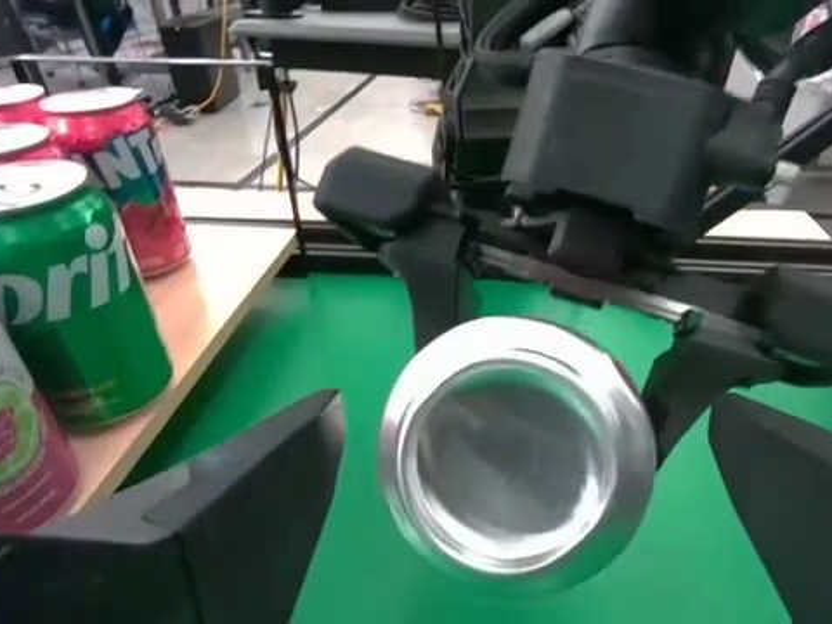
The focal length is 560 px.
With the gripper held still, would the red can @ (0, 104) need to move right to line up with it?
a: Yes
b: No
a: Yes
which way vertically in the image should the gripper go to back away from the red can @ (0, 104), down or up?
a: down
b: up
a: down
